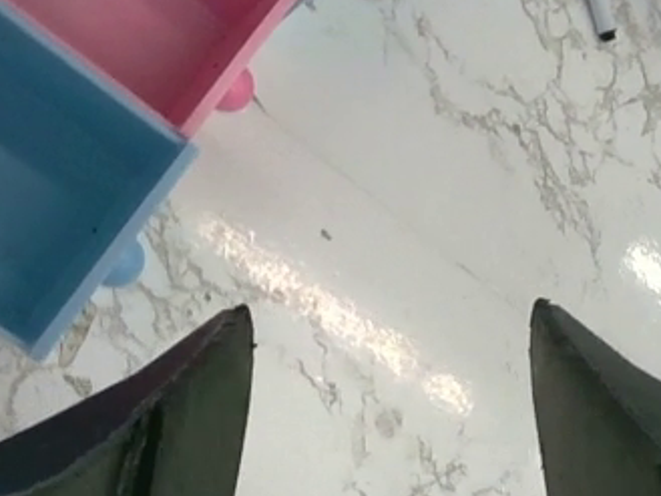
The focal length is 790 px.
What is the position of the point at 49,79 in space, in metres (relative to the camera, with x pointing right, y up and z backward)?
(-0.089, 0.054, -0.256)

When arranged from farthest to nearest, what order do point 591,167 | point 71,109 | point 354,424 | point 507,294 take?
point 591,167 > point 507,294 > point 354,424 > point 71,109

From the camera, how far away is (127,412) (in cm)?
9.7

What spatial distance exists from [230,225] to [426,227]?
0.092 metres

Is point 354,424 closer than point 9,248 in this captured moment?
No

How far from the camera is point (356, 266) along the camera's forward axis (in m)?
0.342

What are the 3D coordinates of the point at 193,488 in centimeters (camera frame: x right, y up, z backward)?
(-1.8, -3.2, -10.8)

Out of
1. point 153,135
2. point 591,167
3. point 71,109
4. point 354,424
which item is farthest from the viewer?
point 591,167

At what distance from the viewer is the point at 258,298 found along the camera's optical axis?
32.3 cm

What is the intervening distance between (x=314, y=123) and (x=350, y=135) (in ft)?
0.057

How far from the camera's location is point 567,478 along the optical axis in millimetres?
114

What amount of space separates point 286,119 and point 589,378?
24.8cm

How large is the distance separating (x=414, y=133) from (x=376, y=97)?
0.080 feet

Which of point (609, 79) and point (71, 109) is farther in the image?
point (609, 79)

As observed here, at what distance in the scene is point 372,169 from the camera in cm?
34.9

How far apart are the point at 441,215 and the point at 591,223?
92 millimetres

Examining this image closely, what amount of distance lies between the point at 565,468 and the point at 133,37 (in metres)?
0.251

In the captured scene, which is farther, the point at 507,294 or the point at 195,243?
the point at 507,294

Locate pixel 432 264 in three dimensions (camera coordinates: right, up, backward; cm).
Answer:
(4.7, -0.7, -35.8)

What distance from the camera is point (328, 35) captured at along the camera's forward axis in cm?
34.5

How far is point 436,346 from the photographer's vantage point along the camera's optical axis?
1.164ft

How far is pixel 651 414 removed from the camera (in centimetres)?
9.0

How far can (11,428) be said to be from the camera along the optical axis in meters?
0.284
